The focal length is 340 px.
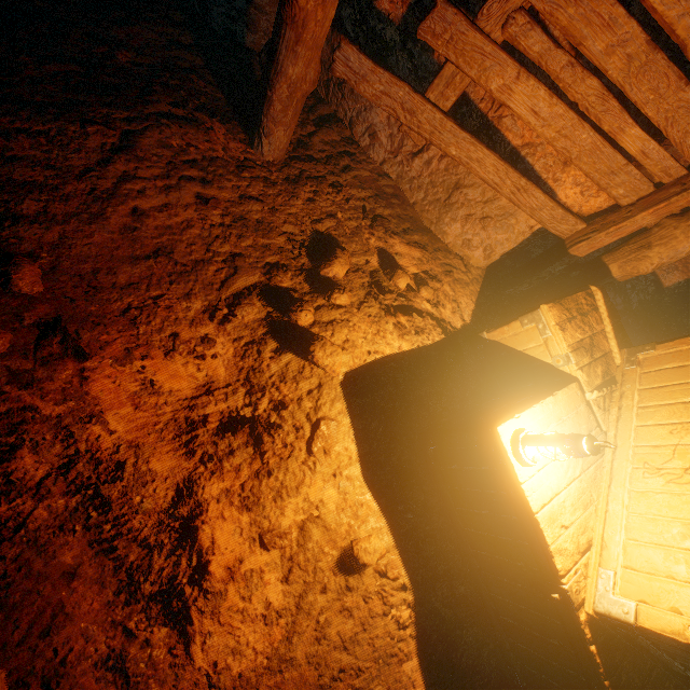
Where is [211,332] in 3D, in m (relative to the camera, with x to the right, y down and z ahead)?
(-0.99, -0.09, 2.58)

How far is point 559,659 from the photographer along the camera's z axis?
7.27 ft

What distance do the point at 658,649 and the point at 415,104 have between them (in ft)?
12.7

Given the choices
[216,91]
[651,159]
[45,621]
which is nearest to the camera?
[45,621]

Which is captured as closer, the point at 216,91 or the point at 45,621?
the point at 45,621

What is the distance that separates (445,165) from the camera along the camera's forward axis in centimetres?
346

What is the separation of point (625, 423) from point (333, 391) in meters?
2.15

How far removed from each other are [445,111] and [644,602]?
3.46 meters

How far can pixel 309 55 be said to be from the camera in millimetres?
2445

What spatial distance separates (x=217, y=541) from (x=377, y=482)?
117 centimetres

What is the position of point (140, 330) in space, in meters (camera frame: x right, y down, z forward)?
(-1.41, -0.10, 2.37)

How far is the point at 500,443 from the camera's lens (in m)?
2.14

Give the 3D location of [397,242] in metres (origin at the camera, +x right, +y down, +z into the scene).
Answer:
(0.54, -1.06, 3.56)

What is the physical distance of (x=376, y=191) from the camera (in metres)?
3.68

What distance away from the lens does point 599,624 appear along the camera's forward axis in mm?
2027

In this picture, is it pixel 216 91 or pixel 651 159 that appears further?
pixel 216 91

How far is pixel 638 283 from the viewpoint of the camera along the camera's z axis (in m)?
4.34

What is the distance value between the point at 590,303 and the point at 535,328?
2.00 ft

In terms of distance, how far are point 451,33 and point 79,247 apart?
2.86 m

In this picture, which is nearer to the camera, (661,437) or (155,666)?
(155,666)

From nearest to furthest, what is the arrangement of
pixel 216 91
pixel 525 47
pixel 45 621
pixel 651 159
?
pixel 45 621 → pixel 525 47 → pixel 651 159 → pixel 216 91

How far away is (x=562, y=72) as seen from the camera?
91.4 inches

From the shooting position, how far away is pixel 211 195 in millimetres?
2912
